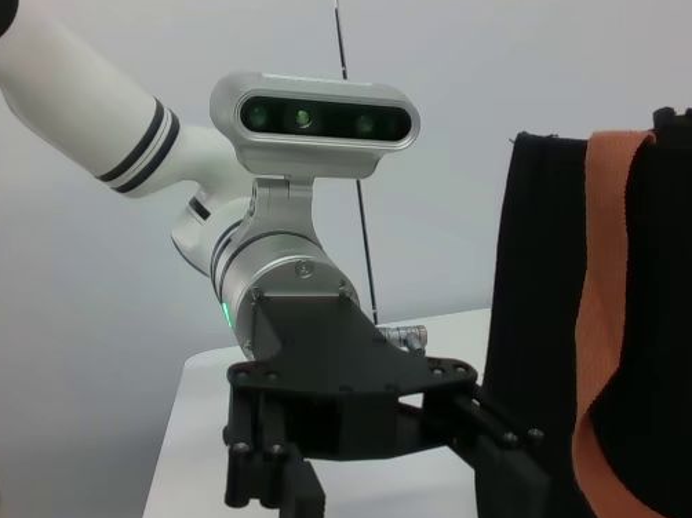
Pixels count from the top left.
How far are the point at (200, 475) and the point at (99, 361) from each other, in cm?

30.6 centimetres

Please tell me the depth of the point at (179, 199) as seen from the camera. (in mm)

793 millimetres

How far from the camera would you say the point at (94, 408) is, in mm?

828 millimetres

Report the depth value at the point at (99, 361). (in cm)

81.9 centimetres

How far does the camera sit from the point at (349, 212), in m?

0.809 metres

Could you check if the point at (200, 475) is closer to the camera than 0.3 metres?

no

